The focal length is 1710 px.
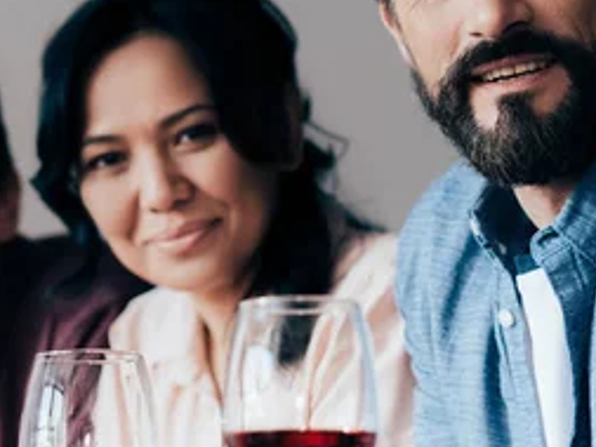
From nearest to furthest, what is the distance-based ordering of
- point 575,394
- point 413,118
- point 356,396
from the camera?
1. point 356,396
2. point 575,394
3. point 413,118

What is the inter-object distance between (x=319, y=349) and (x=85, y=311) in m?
1.65

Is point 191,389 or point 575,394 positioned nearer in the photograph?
point 575,394

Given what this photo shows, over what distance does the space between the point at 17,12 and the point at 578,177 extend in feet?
3.54

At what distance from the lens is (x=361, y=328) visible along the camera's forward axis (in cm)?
124

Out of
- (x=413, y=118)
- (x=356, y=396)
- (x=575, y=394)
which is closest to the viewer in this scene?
(x=356, y=396)

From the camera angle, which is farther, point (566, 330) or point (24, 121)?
point (24, 121)

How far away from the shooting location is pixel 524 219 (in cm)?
225

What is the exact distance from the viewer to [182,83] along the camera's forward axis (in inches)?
107

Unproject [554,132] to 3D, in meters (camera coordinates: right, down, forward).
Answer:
(0.34, -0.12, 2.25)

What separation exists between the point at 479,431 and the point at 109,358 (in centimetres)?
88

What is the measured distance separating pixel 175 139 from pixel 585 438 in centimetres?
95

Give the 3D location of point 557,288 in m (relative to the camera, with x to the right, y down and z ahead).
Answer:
(0.31, 0.08, 2.06)

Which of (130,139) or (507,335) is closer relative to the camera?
(507,335)

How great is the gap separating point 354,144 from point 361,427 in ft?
4.81

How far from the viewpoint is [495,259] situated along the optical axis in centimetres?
219

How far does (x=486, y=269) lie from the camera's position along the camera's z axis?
7.44 feet

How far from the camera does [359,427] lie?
1.21 metres

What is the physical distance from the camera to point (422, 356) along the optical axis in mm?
2338

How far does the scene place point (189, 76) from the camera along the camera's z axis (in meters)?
2.73

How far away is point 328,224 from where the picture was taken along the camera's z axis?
2.68 metres

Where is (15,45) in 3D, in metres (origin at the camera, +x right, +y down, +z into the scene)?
(-0.47, -0.29, 2.85)

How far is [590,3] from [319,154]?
1.77 feet
